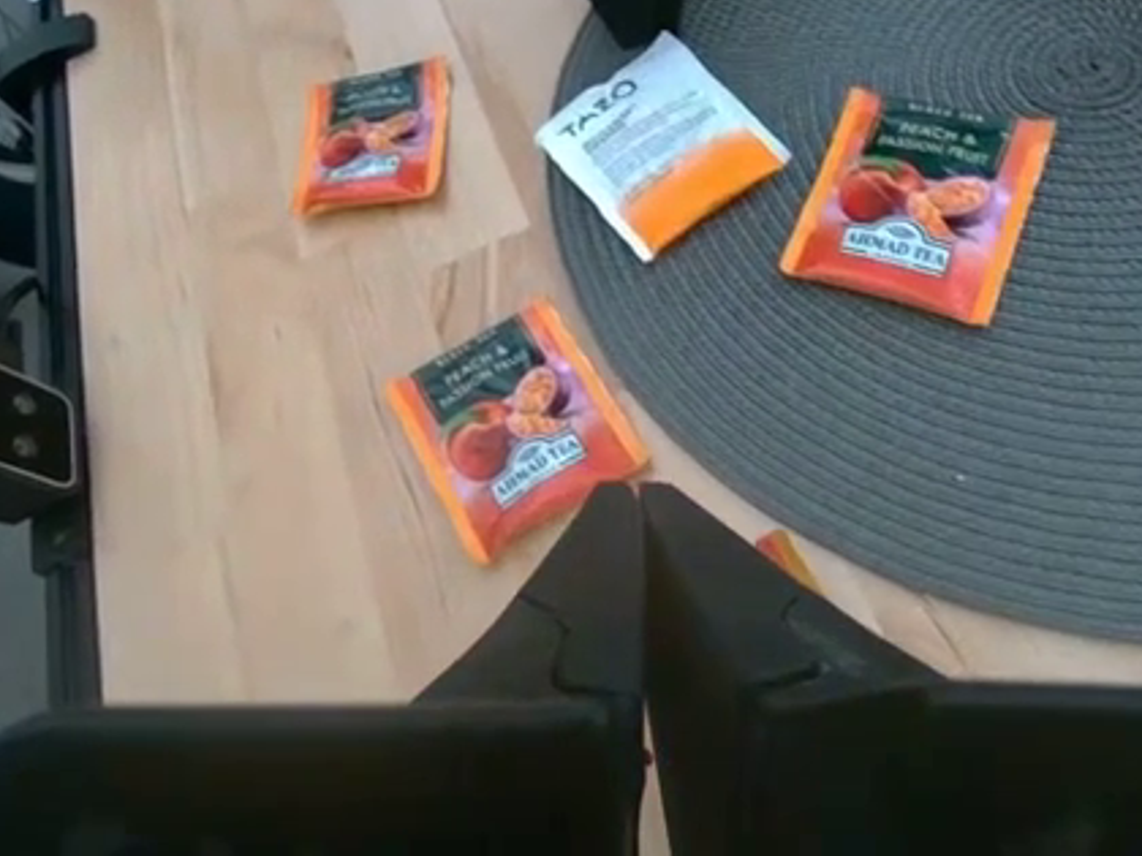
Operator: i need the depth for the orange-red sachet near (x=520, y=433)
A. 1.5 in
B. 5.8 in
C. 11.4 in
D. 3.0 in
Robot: C. 11.4 in
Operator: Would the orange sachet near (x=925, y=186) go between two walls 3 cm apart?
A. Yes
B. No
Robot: B. No
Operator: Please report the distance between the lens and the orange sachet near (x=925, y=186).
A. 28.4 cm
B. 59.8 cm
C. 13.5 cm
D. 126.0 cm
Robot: A. 28.4 cm
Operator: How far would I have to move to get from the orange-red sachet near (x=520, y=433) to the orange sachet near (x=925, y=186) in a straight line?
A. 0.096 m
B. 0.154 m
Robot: B. 0.154 m
